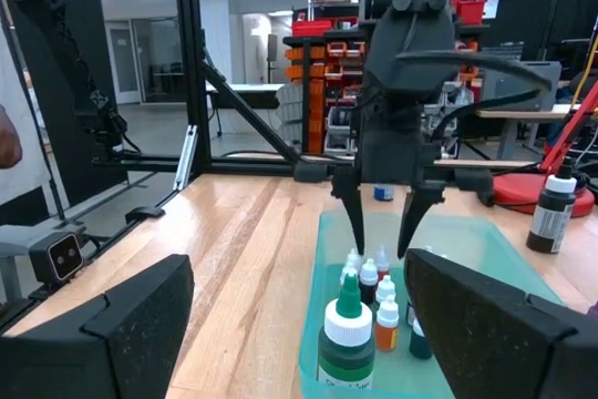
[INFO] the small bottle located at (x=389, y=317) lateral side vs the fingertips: right
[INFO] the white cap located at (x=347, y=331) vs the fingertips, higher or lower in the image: lower
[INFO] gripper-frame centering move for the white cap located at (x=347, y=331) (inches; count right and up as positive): (1.5, -3.6)
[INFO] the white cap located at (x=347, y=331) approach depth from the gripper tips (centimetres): 7.7
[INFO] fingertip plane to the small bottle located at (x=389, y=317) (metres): 0.144
